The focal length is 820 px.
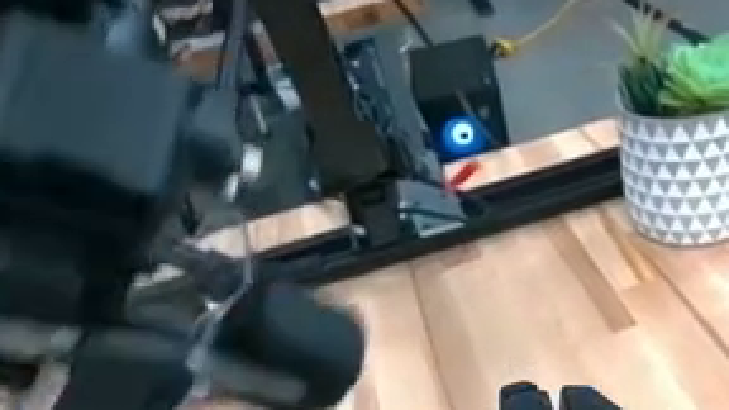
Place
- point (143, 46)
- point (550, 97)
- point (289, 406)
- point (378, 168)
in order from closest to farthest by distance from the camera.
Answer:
point (289, 406)
point (143, 46)
point (378, 168)
point (550, 97)

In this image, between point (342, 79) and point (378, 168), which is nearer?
point (342, 79)

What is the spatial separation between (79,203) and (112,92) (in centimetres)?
3.1

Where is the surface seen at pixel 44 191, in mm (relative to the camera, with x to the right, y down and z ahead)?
(-73, -3, 207)

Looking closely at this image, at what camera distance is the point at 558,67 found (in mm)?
3493

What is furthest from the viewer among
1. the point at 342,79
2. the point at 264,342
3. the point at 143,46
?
the point at 342,79

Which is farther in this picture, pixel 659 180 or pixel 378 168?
pixel 378 168

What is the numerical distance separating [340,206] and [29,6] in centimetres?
71.5

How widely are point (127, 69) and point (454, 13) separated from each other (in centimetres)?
438.3

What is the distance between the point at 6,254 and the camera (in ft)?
0.720

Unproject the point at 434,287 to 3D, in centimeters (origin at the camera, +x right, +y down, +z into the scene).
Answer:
(6.7, 7.8, 77.7)

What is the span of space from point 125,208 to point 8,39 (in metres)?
0.044

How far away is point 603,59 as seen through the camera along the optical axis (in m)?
3.419

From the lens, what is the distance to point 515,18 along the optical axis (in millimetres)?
4122

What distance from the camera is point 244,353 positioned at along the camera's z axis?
24.8 cm

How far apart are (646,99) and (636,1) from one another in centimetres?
358.5

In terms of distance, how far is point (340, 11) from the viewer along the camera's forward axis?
1717mm

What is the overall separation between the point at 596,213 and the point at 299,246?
304mm

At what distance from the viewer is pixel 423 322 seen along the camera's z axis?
0.731 meters

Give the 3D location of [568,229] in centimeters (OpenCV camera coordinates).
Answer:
(20.2, 2.3, 79.7)

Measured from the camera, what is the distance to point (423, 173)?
877 mm

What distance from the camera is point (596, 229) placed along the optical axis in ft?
2.572

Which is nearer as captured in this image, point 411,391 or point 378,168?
point 411,391
